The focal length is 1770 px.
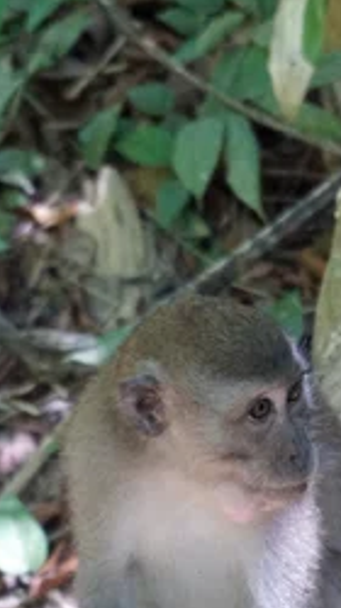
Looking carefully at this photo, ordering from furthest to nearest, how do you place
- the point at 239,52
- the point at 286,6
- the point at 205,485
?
1. the point at 239,52
2. the point at 286,6
3. the point at 205,485

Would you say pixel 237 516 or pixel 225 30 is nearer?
pixel 237 516

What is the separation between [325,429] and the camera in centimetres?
350

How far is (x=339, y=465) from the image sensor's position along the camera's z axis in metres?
3.55

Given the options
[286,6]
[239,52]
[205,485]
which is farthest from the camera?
[239,52]

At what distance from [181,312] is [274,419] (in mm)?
288

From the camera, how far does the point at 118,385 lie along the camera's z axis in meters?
3.31

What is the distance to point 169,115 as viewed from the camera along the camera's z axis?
6046mm

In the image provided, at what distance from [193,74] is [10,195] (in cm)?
76

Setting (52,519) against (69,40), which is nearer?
(52,519)

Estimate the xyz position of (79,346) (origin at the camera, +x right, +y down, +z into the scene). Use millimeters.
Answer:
(-291, 136, 5618)

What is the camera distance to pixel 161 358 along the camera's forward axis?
128 inches

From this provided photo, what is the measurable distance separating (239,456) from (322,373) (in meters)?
1.08

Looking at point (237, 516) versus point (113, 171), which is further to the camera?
point (113, 171)

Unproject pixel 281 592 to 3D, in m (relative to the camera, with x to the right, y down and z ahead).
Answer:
(0.21, 0.54, 3.29)

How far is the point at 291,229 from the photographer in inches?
221

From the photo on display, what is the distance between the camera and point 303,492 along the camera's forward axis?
3182mm

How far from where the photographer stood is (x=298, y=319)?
507 cm

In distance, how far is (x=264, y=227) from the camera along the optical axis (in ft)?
19.0

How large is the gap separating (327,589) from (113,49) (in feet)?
10.6

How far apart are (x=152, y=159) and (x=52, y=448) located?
1.14 metres

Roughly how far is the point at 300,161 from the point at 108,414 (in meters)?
2.71

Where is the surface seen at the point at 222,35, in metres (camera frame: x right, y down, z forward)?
(0.17, -0.89, 5.92)
